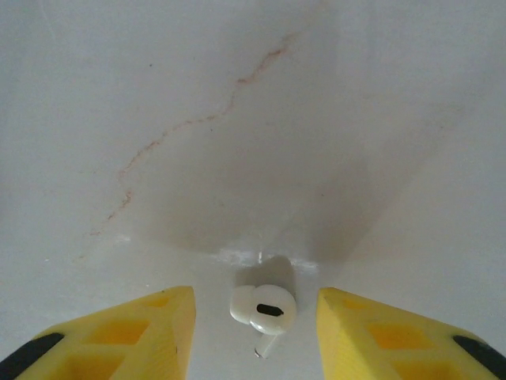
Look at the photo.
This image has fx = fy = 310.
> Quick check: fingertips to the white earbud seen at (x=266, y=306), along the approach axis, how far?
About 0.7 cm, forward only.
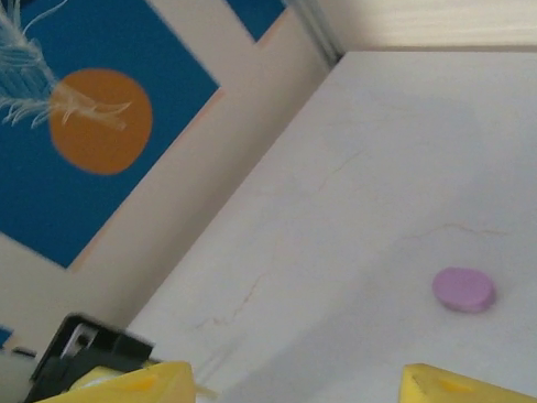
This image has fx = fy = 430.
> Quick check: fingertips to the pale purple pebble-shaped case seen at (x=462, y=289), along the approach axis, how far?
About 29.7 cm, forward only.
